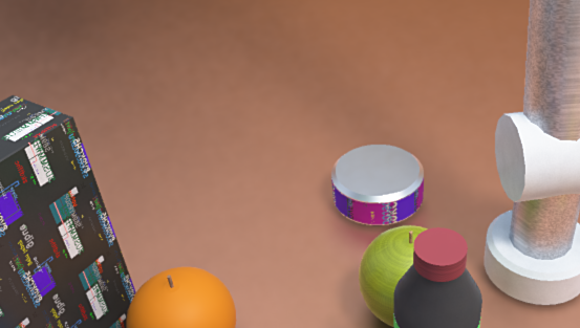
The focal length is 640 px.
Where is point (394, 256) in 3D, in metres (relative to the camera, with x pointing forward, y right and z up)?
(0.450, 0.074, -0.065)

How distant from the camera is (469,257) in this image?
53.4cm

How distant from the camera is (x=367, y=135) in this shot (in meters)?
0.690

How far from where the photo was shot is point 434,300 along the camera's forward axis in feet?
1.176

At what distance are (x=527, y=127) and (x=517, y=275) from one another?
122 mm

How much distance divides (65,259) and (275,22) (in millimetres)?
590

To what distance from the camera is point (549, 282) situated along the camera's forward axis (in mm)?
466

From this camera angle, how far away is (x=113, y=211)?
24.89 inches

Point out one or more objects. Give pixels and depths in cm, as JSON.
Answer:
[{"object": "bottle", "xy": [436, 323], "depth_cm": 36.1}, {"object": "can", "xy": [378, 184], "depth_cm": 56.7}]

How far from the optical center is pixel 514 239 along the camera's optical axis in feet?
1.596

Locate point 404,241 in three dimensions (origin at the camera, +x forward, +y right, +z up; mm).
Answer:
(457, 82, -56)

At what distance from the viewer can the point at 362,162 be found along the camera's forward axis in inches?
23.43

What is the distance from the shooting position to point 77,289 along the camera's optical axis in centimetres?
44.6
